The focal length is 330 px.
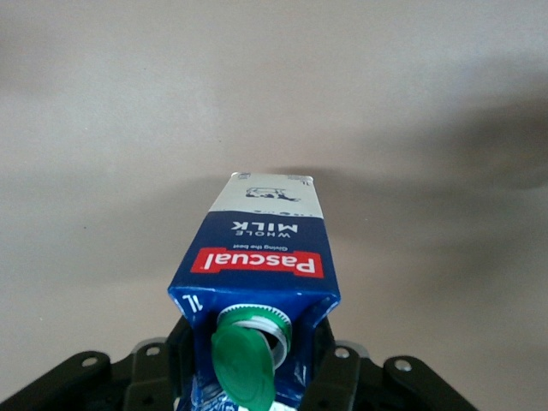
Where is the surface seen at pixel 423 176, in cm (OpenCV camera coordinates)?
(17.6, -3.9, 39.7)

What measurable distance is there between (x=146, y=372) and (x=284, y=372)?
6.0cm

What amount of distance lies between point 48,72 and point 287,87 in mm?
272

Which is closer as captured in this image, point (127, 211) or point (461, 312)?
point (127, 211)

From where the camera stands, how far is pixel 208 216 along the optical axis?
0.20m

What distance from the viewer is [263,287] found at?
0.13 m

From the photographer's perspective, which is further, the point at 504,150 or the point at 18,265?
the point at 18,265

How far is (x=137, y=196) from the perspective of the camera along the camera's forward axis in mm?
409

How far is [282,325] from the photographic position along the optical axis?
0.13 metres

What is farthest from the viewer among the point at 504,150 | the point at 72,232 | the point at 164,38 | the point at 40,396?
the point at 72,232

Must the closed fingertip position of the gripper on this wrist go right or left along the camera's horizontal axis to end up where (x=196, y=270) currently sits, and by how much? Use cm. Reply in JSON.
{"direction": "left", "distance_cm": 2.3}

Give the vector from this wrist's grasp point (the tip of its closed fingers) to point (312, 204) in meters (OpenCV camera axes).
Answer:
(0.035, -0.066, 0.067)

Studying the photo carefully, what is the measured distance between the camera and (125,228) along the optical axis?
42.0 centimetres

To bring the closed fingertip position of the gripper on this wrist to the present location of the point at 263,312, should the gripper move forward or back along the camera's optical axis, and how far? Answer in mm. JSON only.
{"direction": "back", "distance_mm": 35}

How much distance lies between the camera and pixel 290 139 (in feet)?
1.27

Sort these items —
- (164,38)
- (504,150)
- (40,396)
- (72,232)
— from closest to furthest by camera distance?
(40,396), (164,38), (504,150), (72,232)

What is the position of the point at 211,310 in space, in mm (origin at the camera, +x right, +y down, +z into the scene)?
(-26, 40, 132)

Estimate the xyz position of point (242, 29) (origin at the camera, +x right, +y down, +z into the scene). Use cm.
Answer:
(-3.7, -19.6, 36.0)

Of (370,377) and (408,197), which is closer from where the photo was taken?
(370,377)

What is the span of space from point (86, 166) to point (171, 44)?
178 mm

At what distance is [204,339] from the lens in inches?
5.40

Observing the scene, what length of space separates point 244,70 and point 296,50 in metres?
0.06

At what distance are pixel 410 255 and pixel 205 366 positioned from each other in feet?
1.14

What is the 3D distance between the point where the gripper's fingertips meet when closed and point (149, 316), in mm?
341

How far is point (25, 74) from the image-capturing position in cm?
37.5

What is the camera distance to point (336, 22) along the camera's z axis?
1.170 ft

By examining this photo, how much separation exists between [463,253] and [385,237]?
10.3 cm
